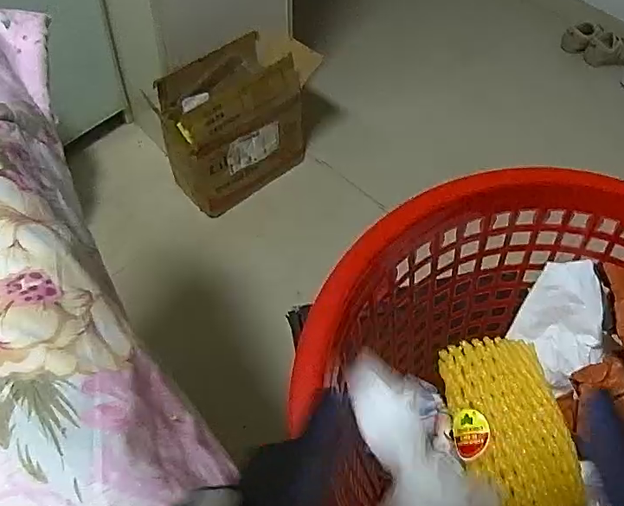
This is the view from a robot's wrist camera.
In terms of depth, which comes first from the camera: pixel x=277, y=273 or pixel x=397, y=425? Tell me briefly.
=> The closer one is pixel x=397, y=425.
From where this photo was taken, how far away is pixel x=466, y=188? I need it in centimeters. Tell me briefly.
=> Looks like 19.5 cm.
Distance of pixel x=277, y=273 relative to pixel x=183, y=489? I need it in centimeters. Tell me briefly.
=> Approximately 86.4 cm.
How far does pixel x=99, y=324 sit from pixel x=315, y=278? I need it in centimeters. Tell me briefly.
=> The distance is about 81.8 cm.
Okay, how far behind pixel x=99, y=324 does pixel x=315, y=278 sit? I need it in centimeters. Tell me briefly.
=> By about 81.4 cm.
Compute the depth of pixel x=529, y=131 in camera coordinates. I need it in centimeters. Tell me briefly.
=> It's roughly 122.9 cm from the lens.
